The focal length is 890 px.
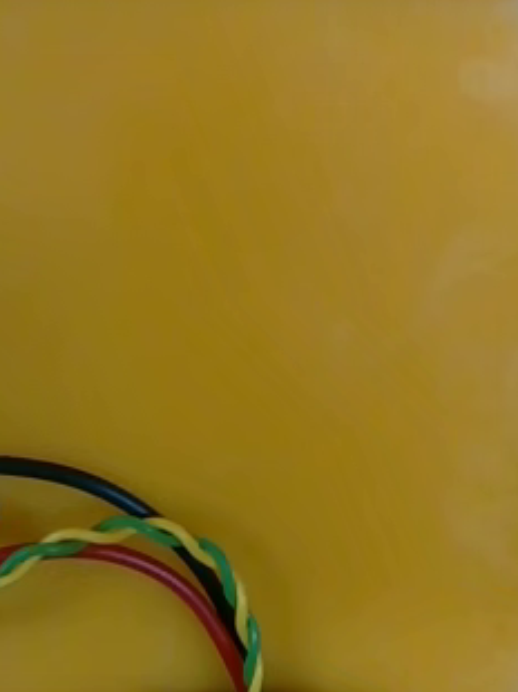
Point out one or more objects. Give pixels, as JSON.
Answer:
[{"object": "twisted red-and-yellow cable", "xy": [32, 556]}]

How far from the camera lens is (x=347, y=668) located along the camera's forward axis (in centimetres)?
10.3

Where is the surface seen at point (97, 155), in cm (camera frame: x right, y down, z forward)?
(-1.6, -1.9, 8.8)

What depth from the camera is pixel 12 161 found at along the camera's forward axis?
8.7 centimetres

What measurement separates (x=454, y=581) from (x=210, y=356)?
3.8 cm

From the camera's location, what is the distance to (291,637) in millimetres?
102

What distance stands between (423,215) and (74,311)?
3.7cm

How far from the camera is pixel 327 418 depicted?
9.6cm

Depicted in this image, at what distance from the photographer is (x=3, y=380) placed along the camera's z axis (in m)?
0.093

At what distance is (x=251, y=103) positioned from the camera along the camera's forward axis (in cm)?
8.7

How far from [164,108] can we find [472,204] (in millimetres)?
33

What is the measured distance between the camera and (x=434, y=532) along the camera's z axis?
3.92 inches

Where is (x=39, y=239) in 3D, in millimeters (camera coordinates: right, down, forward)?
(-22, -11, 89)

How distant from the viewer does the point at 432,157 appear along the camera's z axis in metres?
0.090

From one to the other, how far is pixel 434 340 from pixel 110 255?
0.035 m
